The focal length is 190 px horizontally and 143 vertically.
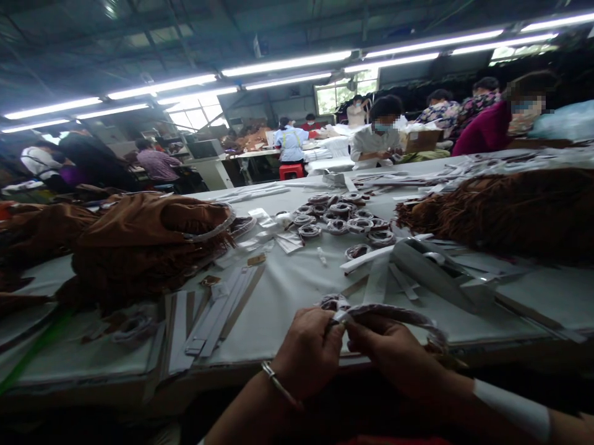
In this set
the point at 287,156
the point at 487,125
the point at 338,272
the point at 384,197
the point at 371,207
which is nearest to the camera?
the point at 338,272

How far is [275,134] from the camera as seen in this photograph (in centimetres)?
288.6

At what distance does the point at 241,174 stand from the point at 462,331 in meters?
3.51

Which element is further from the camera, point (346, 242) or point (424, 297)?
point (346, 242)

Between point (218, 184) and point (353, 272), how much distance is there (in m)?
2.23

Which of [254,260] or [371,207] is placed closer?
[254,260]

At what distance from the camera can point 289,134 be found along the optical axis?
275.4 centimetres

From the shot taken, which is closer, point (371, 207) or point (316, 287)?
point (316, 287)

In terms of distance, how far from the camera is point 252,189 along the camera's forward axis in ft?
4.39

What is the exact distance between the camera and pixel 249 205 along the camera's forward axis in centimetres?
114.9

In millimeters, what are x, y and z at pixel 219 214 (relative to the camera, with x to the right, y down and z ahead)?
(-303, -42, 749)

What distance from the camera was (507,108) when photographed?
138.8 centimetres

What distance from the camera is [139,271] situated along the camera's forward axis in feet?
1.81

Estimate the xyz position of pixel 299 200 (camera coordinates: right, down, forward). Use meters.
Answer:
(0.014, -0.165, 1.086)

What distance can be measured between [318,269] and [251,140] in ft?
12.07

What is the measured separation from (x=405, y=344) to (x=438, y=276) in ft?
0.90

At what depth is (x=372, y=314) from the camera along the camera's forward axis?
0.949 ft

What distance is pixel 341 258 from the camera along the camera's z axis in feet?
1.93

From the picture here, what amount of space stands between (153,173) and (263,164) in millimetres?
2480

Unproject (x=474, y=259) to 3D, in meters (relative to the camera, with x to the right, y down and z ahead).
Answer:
(0.485, 0.135, 0.521)

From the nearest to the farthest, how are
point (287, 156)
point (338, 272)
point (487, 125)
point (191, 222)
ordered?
1. point (338, 272)
2. point (191, 222)
3. point (487, 125)
4. point (287, 156)

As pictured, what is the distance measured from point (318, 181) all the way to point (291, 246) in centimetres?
80.2

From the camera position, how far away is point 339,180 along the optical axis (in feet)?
3.88
